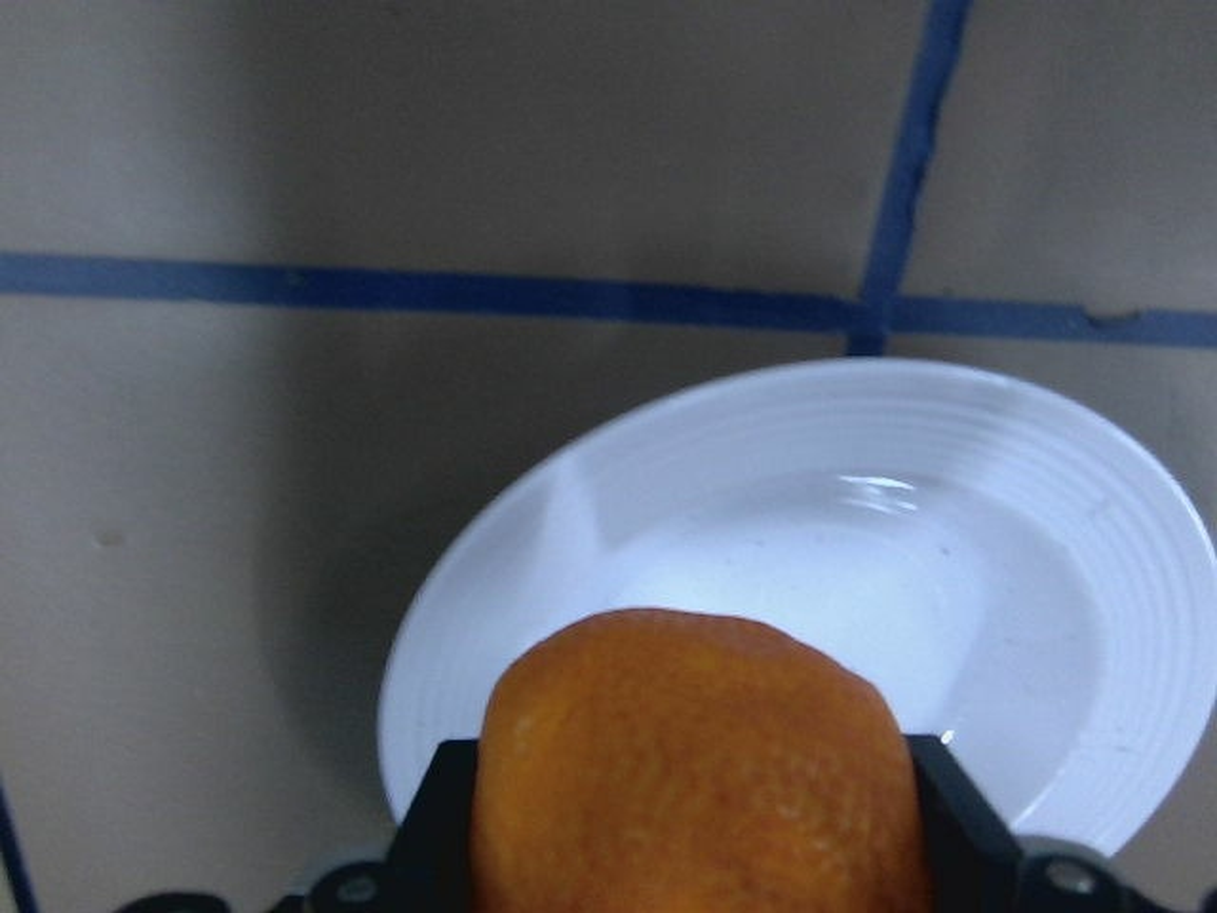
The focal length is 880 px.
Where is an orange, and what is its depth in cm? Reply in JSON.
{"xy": [681, 761], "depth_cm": 11.5}
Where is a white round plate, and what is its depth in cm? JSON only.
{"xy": [944, 524], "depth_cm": 21.9}
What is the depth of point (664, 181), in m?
0.188
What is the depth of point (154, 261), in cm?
18.9
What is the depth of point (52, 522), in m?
0.215
